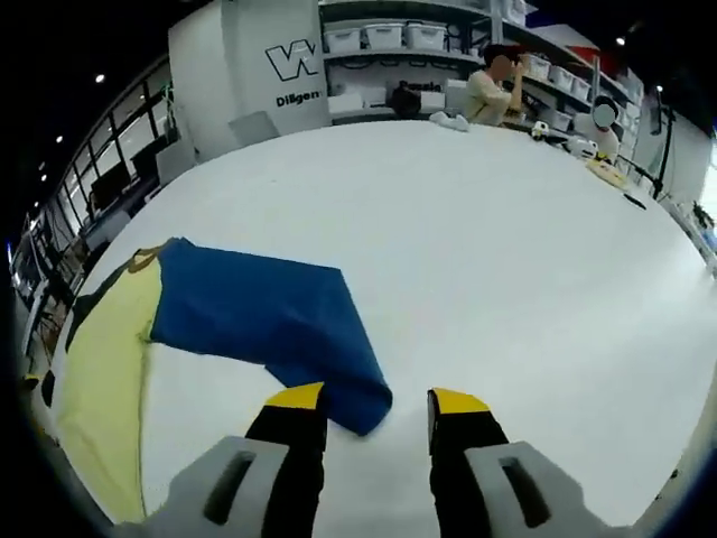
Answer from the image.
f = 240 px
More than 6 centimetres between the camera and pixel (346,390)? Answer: Yes
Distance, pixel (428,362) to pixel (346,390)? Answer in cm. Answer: 6
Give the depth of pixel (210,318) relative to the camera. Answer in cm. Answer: 17
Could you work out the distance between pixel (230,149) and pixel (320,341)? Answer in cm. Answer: 256
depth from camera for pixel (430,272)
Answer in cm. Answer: 20
